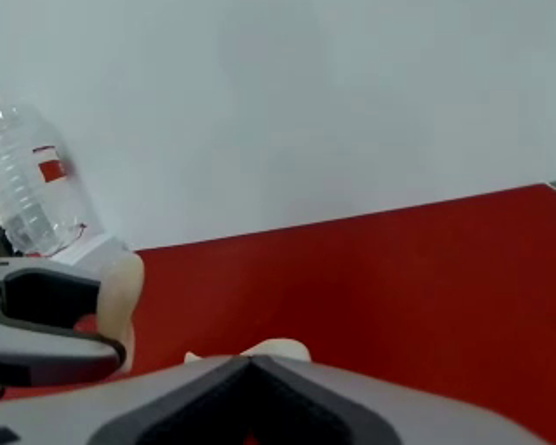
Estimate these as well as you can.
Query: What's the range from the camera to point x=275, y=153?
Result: 56.7 centimeters
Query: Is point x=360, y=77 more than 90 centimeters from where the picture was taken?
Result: no
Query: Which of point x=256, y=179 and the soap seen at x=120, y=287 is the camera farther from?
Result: point x=256, y=179
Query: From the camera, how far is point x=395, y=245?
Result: 45.5 centimeters
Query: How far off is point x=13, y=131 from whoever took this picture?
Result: 47.3 centimeters
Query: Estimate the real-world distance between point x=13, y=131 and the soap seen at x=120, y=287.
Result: 74.9 centimeters
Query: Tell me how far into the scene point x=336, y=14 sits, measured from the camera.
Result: 43.0 centimeters
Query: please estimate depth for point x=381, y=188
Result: 56.1 centimeters
